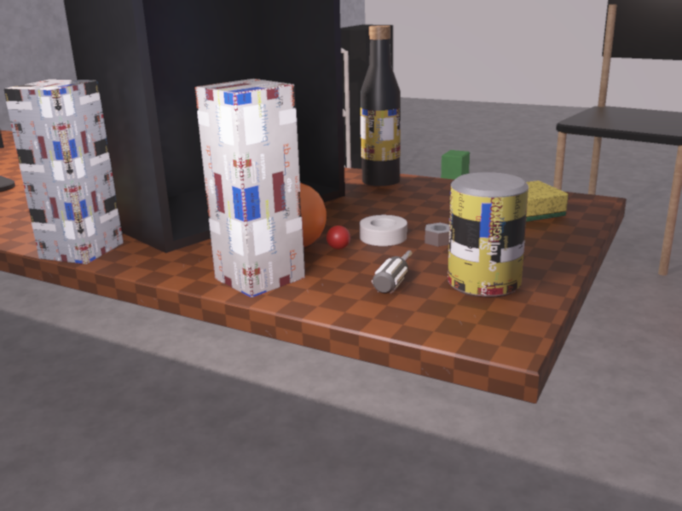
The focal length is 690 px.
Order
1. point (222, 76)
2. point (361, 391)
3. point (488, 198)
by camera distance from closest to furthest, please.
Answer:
point (488, 198) < point (222, 76) < point (361, 391)

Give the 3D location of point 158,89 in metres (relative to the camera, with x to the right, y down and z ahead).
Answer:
(-0.249, -0.226, 0.936)

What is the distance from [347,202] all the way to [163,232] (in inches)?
11.17

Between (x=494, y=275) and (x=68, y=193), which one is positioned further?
(x=68, y=193)

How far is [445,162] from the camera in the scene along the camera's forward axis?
2438 mm

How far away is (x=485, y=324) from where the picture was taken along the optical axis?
2.064 feet

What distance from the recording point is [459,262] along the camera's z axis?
678 mm

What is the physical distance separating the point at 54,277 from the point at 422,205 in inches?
19.02

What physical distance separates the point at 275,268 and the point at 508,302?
235 millimetres

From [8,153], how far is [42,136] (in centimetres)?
67.4

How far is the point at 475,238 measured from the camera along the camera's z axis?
0.656 meters

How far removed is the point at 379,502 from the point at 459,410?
0.356m

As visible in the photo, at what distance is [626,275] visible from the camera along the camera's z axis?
2.267 metres

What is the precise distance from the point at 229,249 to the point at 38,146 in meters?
0.250

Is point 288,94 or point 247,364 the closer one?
point 288,94

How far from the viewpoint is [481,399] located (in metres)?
1.630

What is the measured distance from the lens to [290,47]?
98.7 cm

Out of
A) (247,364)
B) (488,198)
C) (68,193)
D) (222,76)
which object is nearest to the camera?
(488,198)

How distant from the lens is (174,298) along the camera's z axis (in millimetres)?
722

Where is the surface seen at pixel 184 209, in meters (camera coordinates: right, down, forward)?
(-0.213, -0.063, 0.936)

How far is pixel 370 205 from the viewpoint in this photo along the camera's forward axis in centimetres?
96.4

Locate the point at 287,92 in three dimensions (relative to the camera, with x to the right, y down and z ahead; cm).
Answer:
(-5.1, -15.6, 65.8)

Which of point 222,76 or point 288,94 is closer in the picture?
point 288,94
